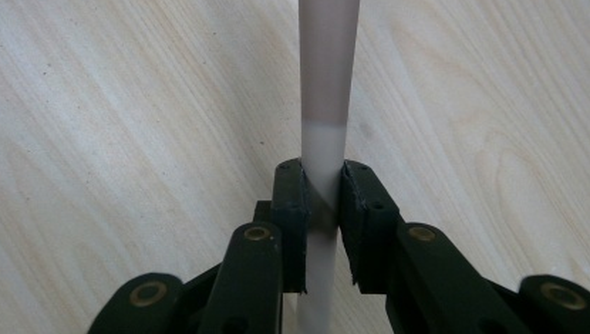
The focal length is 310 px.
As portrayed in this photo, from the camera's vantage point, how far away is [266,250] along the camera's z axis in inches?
2.59

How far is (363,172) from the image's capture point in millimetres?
92

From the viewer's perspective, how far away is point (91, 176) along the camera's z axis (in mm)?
131

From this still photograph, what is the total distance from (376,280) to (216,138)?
0.302 feet

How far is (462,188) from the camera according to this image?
0.518 ft

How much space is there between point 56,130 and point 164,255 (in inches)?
2.76

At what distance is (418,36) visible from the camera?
6.17 inches

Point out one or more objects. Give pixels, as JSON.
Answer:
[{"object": "pale handle", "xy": [324, 103]}]

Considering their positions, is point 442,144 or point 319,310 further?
point 442,144

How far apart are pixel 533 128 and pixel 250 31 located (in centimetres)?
15.7

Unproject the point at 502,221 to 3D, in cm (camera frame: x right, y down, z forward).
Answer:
(10.9, 2.8, 16.1)

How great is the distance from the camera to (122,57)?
0.14 metres

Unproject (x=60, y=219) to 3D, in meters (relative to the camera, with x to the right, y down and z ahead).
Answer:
(-0.099, 0.022, 0.129)

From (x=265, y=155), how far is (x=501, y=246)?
0.13 meters

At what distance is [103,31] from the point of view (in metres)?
0.13

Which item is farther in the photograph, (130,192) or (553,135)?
(553,135)

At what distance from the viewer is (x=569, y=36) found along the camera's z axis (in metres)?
0.17

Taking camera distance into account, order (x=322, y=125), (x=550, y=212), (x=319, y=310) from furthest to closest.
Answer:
1. (x=550, y=212)
2. (x=319, y=310)
3. (x=322, y=125)
